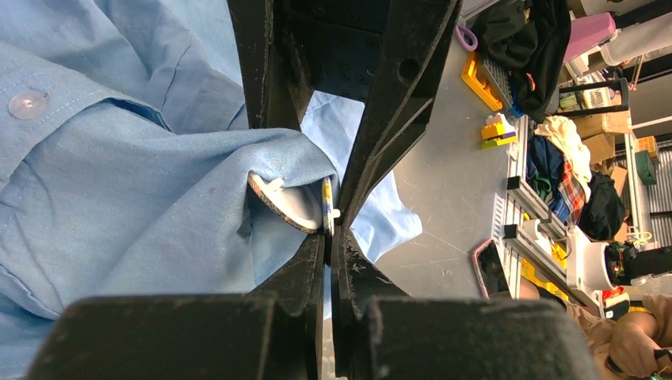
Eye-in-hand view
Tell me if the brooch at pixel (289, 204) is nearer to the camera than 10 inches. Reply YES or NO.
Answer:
YES
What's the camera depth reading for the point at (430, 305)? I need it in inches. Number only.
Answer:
1.3
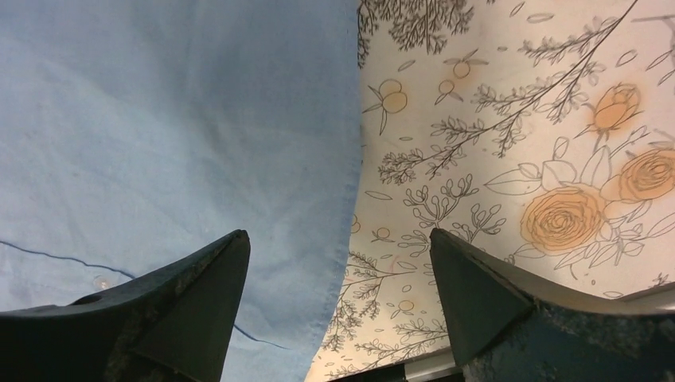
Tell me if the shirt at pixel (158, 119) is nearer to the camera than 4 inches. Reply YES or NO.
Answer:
NO
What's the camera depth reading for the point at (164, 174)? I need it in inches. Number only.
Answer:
6.9
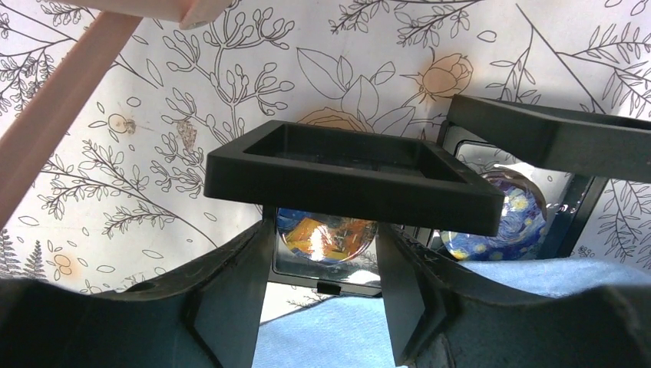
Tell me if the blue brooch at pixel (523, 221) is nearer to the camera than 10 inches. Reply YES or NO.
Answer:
YES
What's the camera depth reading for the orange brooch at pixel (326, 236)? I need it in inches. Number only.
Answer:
5.7
